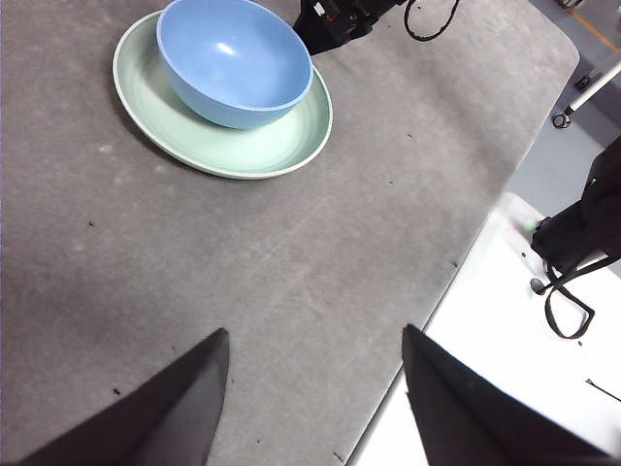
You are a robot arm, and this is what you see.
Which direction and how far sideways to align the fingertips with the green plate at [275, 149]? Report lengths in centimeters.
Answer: My estimate is 4.2 centimeters left.
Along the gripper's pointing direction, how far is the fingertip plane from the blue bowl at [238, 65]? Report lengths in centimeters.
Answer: Around 37.3 centimeters to go.
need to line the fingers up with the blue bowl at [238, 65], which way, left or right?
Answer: Left!
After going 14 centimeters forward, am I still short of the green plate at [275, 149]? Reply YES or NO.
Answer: YES
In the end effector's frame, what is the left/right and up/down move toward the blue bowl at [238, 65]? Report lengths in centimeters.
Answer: You'd move 8.1 centimeters left and 7.4 centimeters up.
